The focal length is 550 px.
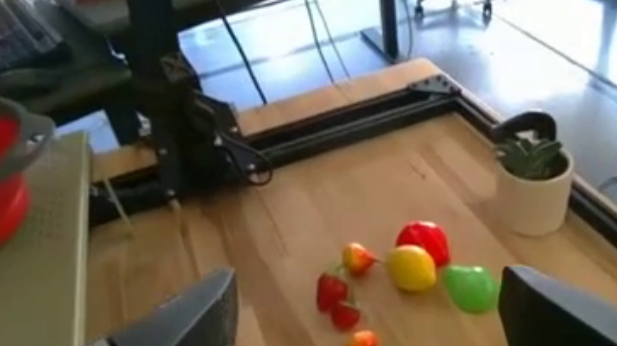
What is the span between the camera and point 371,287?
55.6cm

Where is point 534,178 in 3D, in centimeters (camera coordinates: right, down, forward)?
(23.0, 0.6, 55.1)

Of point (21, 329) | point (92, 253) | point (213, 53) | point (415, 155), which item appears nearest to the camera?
point (21, 329)

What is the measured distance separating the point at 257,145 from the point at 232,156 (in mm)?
62

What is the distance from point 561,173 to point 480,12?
2.86 metres

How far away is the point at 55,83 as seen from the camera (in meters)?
0.93

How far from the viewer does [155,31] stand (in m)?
0.64

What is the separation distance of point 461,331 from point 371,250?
0.461 ft

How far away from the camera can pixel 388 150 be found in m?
0.75

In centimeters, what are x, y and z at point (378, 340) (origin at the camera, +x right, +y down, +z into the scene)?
(6.5, 15.5, 50.3)

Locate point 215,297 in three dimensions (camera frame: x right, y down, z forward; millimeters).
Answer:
(-15, 20, 87)

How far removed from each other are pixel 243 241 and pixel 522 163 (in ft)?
1.05

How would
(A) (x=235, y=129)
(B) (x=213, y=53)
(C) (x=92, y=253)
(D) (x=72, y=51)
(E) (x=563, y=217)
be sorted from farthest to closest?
(B) (x=213, y=53) → (D) (x=72, y=51) → (A) (x=235, y=129) → (C) (x=92, y=253) → (E) (x=563, y=217)

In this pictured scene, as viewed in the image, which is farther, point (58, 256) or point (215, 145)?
point (215, 145)

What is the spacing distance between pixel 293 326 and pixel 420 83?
1.507 feet

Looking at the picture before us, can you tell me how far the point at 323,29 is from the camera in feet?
10.76

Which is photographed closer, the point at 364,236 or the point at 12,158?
the point at 12,158

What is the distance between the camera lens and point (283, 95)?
2721 millimetres

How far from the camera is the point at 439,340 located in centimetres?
49.0

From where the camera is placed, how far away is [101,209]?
2.354ft

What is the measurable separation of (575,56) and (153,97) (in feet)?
8.06

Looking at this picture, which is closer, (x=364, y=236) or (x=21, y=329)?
(x=21, y=329)

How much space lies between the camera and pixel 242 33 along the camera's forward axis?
3437mm
